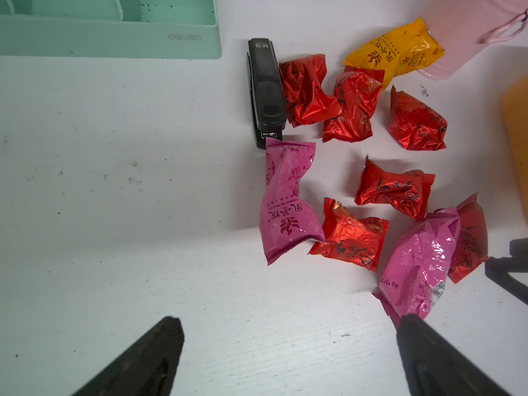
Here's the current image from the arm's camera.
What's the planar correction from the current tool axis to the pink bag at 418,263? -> 11.7 cm right, 6.2 cm down.
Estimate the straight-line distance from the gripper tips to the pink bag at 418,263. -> 16.8 cm.
